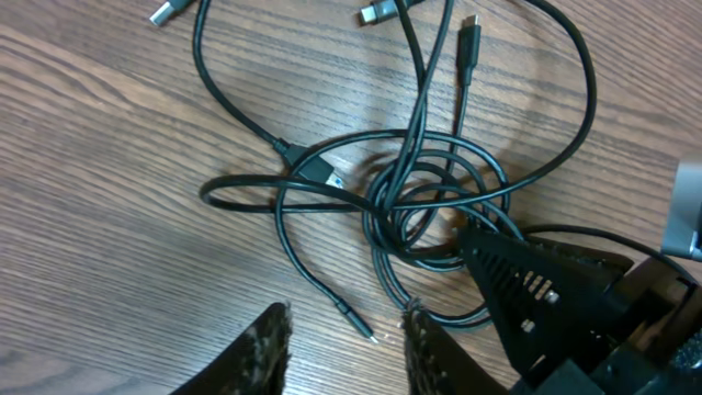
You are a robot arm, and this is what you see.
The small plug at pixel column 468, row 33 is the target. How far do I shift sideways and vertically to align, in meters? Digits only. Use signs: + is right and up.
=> 0.071, 0.067
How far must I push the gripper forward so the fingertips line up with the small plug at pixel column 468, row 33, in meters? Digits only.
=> 0.164
